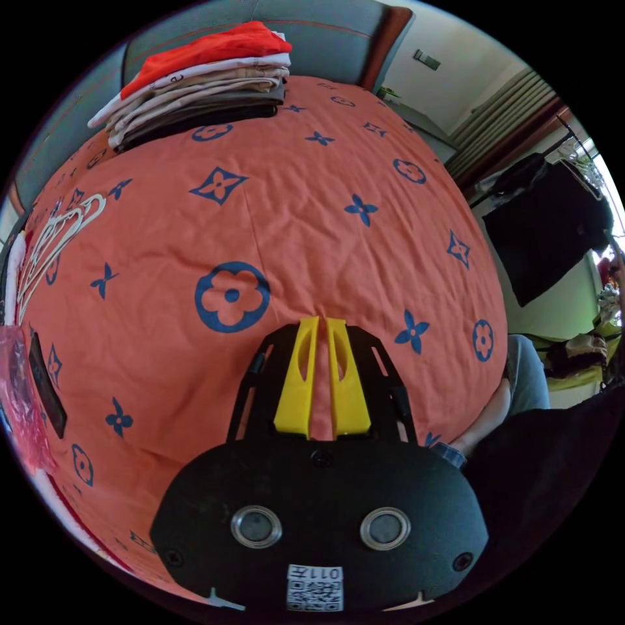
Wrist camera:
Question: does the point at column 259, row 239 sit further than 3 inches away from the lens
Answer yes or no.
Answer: Yes.

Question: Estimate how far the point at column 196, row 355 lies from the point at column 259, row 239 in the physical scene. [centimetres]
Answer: 13 centimetres.

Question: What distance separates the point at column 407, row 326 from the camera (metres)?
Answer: 0.19 metres.

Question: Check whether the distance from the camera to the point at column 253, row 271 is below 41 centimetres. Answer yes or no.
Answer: Yes.

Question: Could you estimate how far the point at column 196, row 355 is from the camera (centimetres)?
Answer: 14 centimetres.

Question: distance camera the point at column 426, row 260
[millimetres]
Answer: 215 millimetres.

